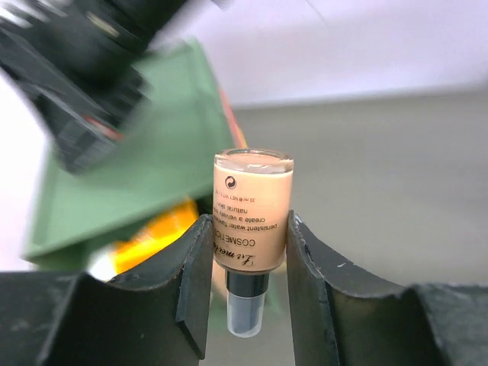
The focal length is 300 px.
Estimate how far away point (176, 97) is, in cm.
28.6
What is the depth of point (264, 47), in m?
0.51
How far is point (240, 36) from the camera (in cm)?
49.8
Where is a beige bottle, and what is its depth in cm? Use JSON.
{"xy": [253, 179], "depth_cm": 12.2}
